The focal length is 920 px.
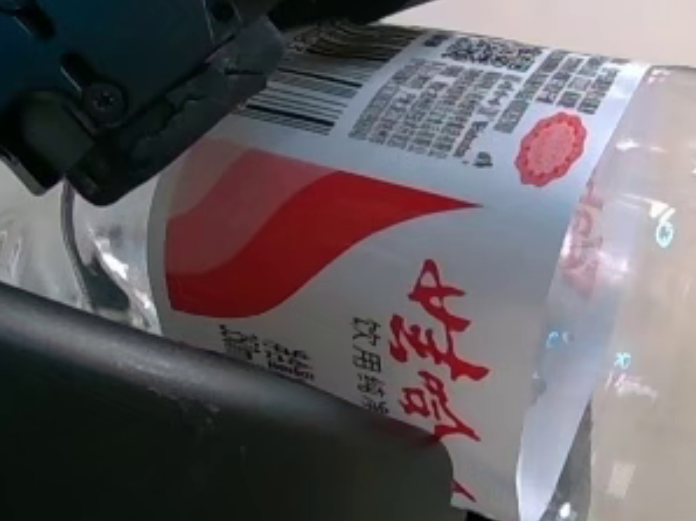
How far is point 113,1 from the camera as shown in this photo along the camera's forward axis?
0.08 m

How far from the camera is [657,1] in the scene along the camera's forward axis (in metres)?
0.82

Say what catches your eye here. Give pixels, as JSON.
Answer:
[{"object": "bottle", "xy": [557, 276]}]

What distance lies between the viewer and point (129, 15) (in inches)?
3.16

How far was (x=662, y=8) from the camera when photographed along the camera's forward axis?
32.77 inches

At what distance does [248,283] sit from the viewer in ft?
0.33

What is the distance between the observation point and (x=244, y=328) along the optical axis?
10.1cm

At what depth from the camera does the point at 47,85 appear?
3.04 inches

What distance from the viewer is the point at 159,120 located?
0.272 ft
